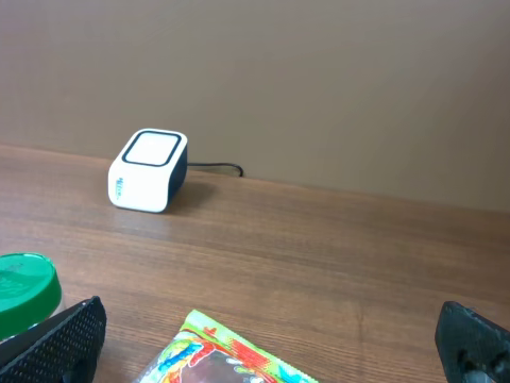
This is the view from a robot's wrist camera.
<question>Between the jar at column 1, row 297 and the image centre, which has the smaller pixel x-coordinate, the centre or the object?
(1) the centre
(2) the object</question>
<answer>2</answer>
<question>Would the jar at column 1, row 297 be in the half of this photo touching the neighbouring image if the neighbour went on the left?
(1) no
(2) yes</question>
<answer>2</answer>
